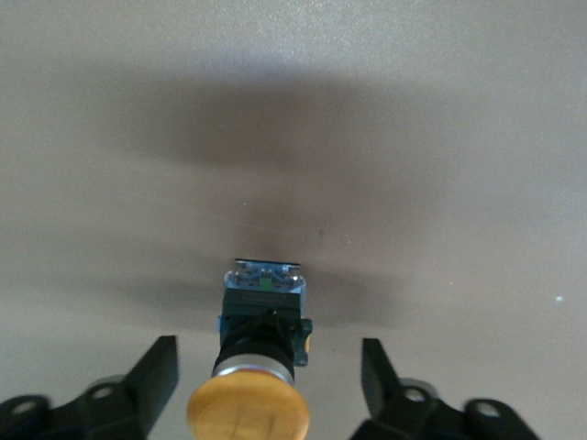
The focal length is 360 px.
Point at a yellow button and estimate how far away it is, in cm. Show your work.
Position in the image: (245, 403)
Edge pixels: (188, 405), (306, 405)
Size in pixels = 306 - 188 = 118 px
True size: about 3.6 cm
Depth = focal length * true size / size in pixels = 360 * 3.6 / 118 = 11.0 cm
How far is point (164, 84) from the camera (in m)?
0.140
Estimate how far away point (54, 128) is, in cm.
14.6
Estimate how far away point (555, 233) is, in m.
0.170
